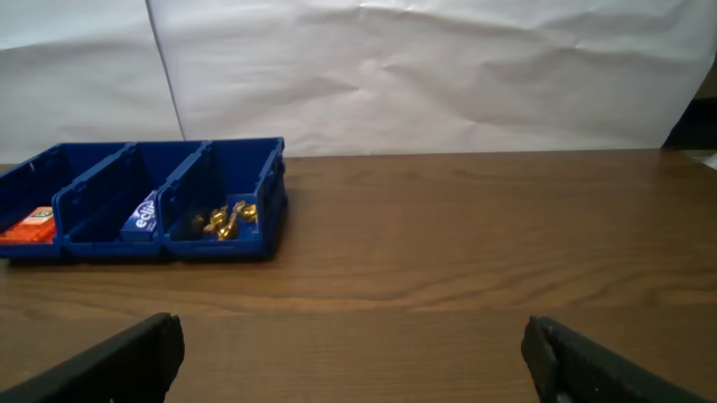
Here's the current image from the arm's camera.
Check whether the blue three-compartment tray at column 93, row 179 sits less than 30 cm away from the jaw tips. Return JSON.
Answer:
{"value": false}
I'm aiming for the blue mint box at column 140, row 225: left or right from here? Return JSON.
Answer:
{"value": "left"}
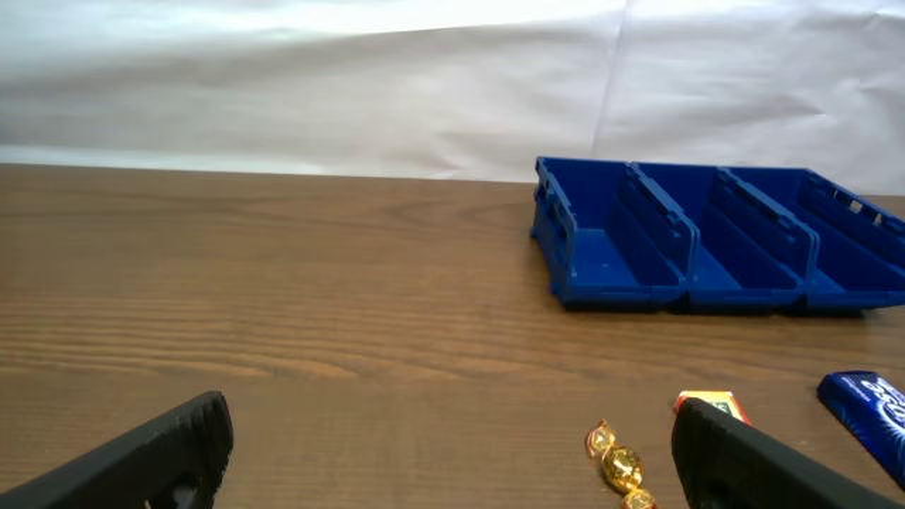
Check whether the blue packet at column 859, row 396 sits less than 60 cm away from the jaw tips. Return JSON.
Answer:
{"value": true}
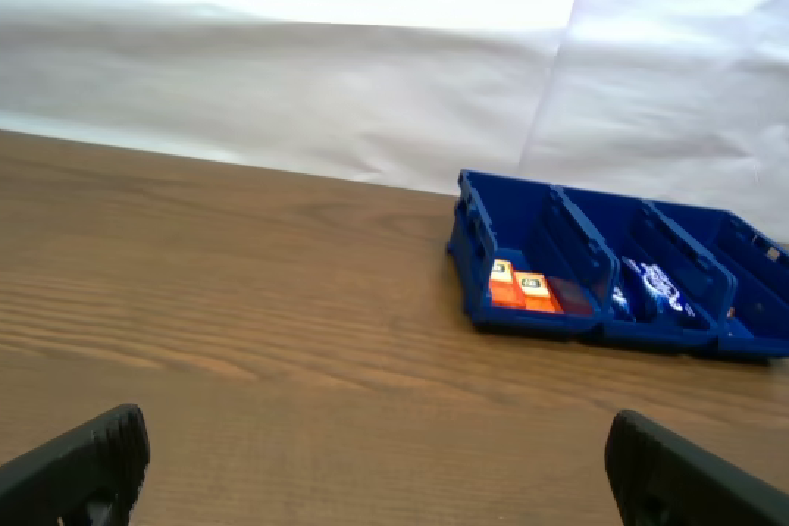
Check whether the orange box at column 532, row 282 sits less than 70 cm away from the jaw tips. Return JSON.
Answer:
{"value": true}
